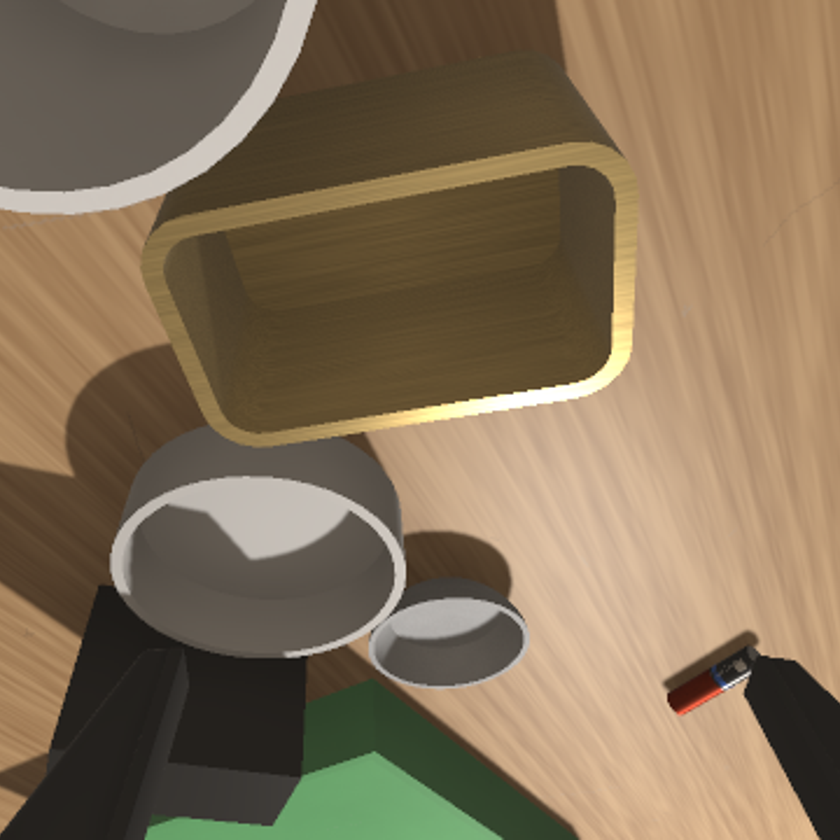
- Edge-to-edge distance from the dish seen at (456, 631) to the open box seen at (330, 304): 4.4 inches
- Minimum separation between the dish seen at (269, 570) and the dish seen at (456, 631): 0.3 inches
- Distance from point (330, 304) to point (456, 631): 6.2 inches
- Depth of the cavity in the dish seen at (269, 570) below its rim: 0.9 inches
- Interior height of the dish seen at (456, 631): 0.5 inches
